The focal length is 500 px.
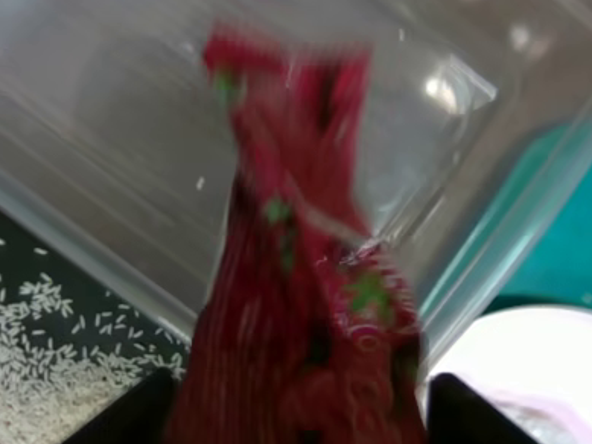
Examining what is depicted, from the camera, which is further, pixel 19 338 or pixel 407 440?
pixel 19 338

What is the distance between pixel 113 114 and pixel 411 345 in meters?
0.23

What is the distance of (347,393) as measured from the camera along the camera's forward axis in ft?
0.25

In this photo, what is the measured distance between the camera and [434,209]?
0.27 metres

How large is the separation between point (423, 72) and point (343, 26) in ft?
0.17

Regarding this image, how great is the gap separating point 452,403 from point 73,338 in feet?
0.80

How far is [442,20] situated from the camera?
0.26 metres

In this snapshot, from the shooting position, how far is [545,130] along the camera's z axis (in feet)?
0.84

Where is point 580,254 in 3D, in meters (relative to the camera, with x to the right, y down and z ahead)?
(0.158, 0.018, 0.269)

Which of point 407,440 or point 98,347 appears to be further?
point 98,347

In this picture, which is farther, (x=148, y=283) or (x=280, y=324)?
(x=148, y=283)

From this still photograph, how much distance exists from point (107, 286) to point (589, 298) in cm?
26.6

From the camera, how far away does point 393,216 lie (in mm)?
269

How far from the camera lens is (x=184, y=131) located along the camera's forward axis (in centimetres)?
27.0

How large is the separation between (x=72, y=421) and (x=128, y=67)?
0.20 metres

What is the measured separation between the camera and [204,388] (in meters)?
0.09

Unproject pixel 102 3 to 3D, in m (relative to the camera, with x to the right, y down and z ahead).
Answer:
(-0.105, -0.119, 0.269)

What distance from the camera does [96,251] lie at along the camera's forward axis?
0.27 m

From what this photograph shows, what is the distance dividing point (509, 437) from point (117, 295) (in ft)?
0.79

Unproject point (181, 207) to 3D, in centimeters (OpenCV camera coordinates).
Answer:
(-6.2, -0.8, 27.0)

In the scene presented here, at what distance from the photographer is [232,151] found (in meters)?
0.27
